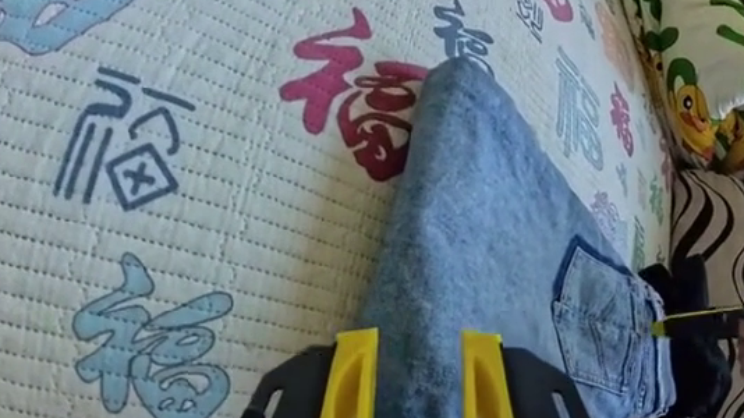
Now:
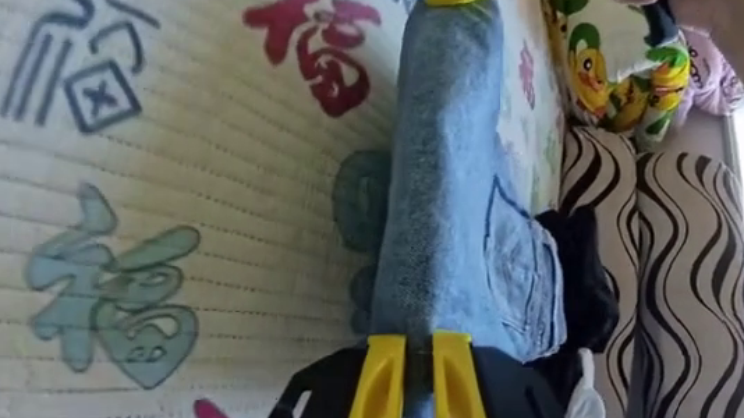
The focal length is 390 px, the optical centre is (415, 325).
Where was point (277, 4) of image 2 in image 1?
[315, 75]
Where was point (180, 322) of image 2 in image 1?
[212, 379]
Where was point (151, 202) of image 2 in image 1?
[187, 269]
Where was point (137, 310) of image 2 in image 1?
[170, 364]
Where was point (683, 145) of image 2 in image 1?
out of view
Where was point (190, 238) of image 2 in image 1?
[224, 303]
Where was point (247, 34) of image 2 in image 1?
[283, 107]
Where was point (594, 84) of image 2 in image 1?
[697, 123]
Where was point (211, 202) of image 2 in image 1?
[246, 270]
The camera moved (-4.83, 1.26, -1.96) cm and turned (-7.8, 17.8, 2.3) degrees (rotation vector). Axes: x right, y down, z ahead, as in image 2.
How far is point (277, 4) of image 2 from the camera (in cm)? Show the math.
Match in image 1: (315, 75)
Lens distortion: too large to triangulate
Depth by eye ≈ 18.7 cm
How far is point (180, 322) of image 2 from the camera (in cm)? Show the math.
Match in image 1: (212, 379)
Lens distortion: too large to triangulate
Depth by eye ≈ 17.7 cm
